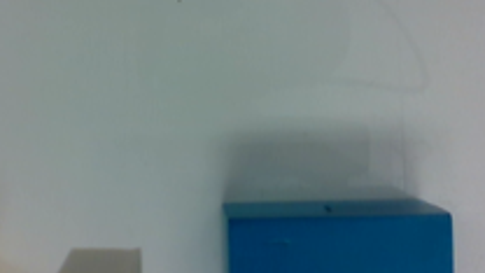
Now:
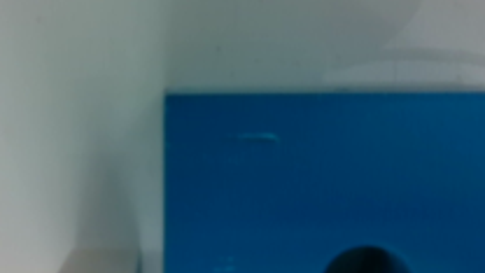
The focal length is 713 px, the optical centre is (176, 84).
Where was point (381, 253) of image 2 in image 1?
out of view
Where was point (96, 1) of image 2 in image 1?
[179, 153]
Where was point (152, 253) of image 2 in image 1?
out of view
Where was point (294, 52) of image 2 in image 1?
[298, 181]
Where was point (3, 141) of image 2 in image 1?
[125, 238]
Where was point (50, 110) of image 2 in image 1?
[153, 219]
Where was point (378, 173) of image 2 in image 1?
[347, 260]
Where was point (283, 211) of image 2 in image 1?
out of view
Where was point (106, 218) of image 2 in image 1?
out of view
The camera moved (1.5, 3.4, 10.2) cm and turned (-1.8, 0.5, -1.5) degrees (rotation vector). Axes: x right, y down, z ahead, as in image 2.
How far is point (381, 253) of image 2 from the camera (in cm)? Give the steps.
In image 1: out of view, so can't triangulate
Depth ≈ 13.3 cm
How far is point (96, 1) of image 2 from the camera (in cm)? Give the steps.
In image 1: (179, 153)
Lens distortion: small
Corrected for the turn = (179, 153) rotated by (1.8, -0.5, 1.5) degrees = (171, 130)
Shift in y = 130 − 1 = 129 px
Pixels from centre = 130 − 84 = 46 px
Depth = (focal length × move down − pixels from centre × move ahead) ÷ shift = (713 × 3.4 − 46 × 10.2) ÷ 129 = (2424.2 − 469.2) ÷ 129 = 1955 ÷ 129 = 15.2 cm
